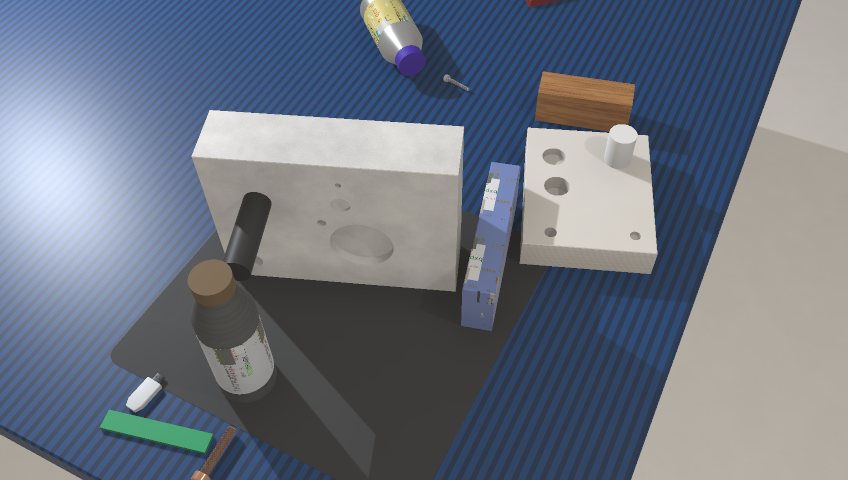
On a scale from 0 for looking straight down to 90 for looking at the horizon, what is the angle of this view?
38°
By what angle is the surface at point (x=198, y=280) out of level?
0°
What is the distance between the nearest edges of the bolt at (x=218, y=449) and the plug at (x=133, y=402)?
7.0 centimetres
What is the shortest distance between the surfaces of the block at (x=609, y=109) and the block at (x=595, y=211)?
3.1 centimetres
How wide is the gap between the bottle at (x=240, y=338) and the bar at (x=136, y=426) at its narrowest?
3.1 centimetres
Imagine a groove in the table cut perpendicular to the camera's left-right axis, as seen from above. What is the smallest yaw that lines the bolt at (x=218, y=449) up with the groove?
26°
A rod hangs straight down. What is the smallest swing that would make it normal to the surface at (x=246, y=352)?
90°
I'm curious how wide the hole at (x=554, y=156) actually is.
2.2 centimetres
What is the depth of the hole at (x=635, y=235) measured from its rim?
0.4 centimetres
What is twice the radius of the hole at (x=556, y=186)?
2.3 centimetres
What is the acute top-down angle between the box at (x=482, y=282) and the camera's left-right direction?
78°
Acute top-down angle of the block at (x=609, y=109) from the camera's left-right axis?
14°
